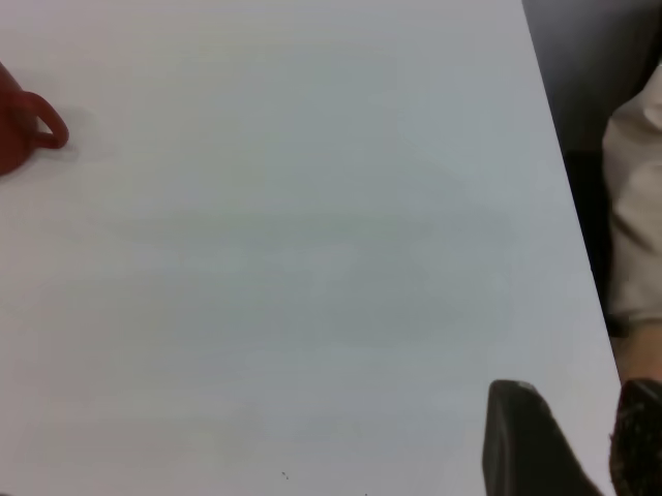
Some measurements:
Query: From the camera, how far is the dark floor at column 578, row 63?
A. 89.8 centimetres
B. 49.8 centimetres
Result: A
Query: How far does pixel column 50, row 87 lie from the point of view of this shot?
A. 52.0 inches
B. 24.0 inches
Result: B
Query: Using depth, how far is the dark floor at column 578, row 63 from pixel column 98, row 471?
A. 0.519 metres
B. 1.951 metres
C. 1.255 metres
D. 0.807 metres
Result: D
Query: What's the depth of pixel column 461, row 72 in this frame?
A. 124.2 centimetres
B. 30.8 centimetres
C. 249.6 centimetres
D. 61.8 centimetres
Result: D
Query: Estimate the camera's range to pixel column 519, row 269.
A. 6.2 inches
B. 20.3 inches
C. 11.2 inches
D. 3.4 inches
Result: B
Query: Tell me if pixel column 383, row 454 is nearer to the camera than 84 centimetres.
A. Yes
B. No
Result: A
